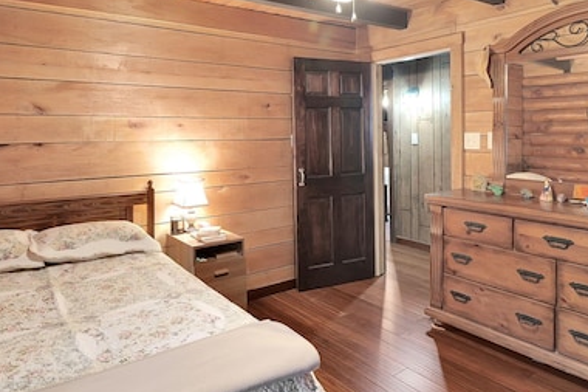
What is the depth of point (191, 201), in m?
3.13
